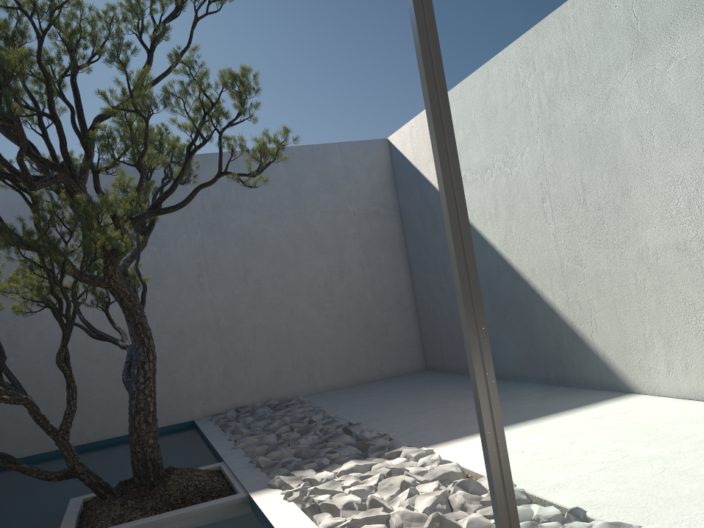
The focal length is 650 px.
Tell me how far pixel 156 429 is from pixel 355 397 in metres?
2.90

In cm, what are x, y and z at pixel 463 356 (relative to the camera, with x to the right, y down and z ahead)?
(116, 96, 668)

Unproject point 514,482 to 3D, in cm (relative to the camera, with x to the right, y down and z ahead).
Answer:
(32, 43, 125)

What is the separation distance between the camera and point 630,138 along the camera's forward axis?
1424 mm

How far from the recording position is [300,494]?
3286mm

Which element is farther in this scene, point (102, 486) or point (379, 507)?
point (102, 486)

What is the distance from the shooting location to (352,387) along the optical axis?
709cm

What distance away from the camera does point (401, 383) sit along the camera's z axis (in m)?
6.80

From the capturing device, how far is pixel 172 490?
3.64 meters

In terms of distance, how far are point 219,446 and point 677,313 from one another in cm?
425

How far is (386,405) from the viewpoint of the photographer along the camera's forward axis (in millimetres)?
5616

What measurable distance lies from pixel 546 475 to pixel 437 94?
0.78 meters

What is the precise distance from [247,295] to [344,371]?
1384 mm

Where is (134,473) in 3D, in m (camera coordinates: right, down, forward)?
(-1.26, 1.21, 3.72)

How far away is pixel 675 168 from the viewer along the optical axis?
4.78 feet

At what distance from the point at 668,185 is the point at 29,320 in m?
6.21

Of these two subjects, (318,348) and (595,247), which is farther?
(318,348)

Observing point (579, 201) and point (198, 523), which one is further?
point (198, 523)

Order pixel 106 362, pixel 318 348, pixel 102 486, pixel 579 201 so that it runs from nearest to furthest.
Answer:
pixel 579 201, pixel 102 486, pixel 106 362, pixel 318 348

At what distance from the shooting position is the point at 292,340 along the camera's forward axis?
7104mm

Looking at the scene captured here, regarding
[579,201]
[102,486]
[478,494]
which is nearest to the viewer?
[579,201]

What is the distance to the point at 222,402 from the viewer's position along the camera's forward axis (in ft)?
22.3

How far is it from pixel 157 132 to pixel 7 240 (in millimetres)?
1235
